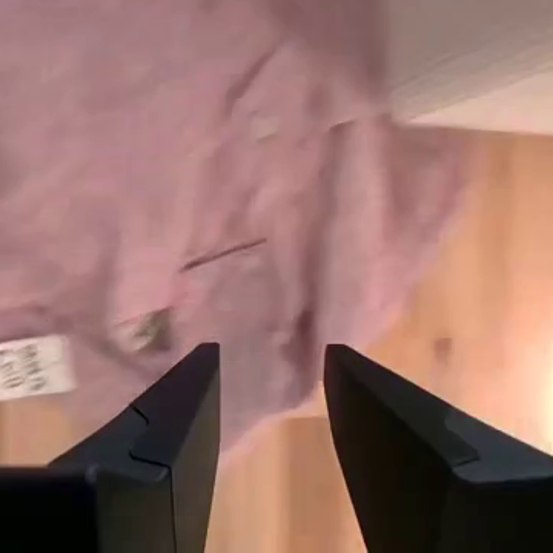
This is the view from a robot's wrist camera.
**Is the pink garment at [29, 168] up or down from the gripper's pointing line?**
Go up.

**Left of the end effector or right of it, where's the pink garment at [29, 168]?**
Left.

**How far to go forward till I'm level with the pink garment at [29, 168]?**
About 12.7 centimeters, forward only.

